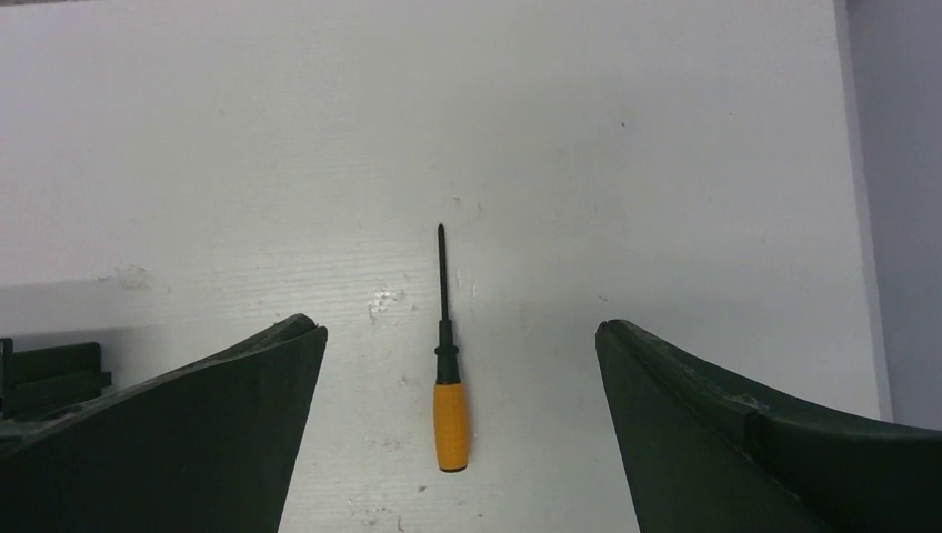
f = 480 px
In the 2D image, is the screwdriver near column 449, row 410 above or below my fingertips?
below
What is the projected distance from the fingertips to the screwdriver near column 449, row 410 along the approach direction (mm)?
45
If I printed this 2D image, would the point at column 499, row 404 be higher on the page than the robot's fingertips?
no
